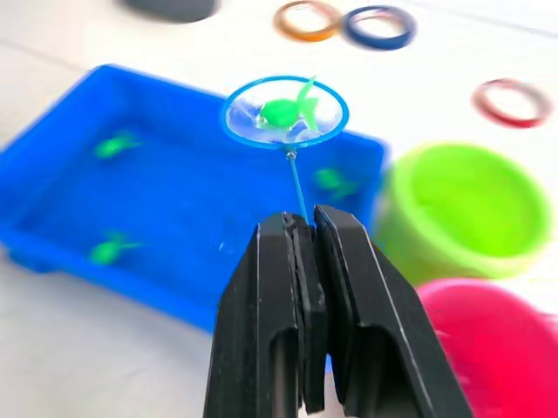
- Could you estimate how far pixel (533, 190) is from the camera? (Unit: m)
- ~0.243 m.
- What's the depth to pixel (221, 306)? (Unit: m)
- ~0.062 m.
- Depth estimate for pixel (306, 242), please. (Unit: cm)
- ~7.5 cm.
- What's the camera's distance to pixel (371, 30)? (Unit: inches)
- ~20.8 in.
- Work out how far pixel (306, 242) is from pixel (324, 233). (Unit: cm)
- ~0.5 cm.
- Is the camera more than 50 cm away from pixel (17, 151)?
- No.
